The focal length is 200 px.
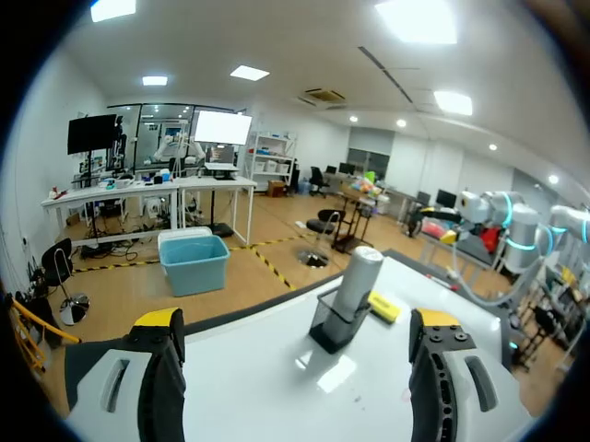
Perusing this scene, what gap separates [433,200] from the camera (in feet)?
12.93

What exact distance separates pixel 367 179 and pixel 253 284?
173.8 cm

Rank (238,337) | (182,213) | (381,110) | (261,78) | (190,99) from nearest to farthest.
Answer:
(238,337), (182,213), (261,78), (381,110), (190,99)

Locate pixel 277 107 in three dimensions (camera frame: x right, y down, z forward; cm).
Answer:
(-55.5, -309.4, 430.7)

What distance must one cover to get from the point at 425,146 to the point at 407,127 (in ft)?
2.20

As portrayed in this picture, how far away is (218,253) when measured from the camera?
60.43 inches

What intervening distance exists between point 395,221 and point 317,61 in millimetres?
4272

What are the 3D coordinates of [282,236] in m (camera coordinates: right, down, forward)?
(-0.233, 0.116, 2.661)

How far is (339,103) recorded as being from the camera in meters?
3.81

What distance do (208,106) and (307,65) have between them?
3.44m

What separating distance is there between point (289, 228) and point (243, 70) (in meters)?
2.95

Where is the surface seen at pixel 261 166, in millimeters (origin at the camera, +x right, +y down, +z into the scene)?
(-941, -1516, 4583)

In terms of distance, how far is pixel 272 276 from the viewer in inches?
70.33

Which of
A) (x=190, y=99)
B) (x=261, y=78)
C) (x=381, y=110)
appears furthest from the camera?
(x=190, y=99)

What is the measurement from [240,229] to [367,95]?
3344mm

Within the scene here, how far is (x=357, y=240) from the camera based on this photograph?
2922 millimetres

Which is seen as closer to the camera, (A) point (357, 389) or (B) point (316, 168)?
(A) point (357, 389)

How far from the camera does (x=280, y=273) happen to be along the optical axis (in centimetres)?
186.6

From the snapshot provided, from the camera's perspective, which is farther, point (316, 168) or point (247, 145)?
point (316, 168)

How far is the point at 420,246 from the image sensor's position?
3.37 metres

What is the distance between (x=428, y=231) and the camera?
4.377 ft

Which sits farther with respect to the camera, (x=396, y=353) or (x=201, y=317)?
(x=201, y=317)

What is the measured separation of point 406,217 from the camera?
452.4cm
